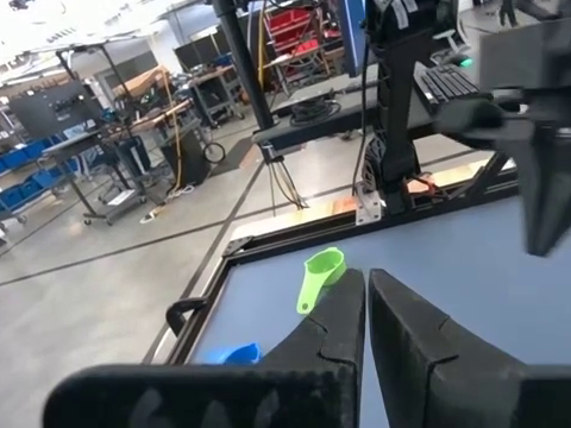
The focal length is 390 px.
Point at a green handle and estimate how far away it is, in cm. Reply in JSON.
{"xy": [325, 265], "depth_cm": 64.7}
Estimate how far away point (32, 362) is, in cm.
245.3
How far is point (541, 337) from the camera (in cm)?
42.5
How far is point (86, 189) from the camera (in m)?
5.146
